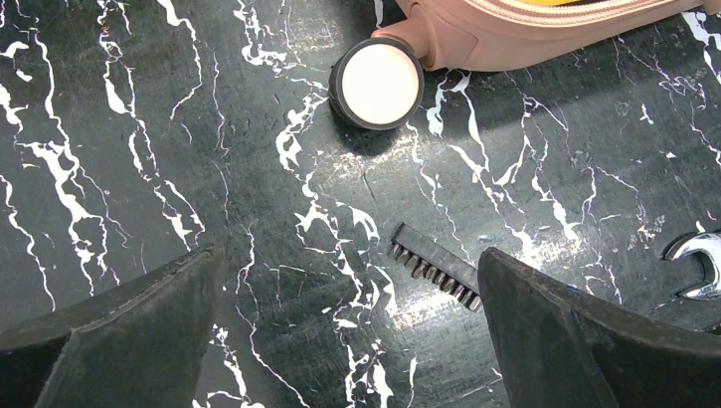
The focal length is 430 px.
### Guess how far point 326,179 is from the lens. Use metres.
Approximately 0.301 metres.

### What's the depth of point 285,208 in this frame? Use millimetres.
Approximately 297 millimetres.

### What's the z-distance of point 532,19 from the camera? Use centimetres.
Approximately 20.2 centimetres.

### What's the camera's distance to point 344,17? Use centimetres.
Approximately 31.1 centimetres.

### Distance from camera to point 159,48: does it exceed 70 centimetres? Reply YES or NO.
NO.

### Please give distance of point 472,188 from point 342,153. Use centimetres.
Approximately 9.6 centimetres.

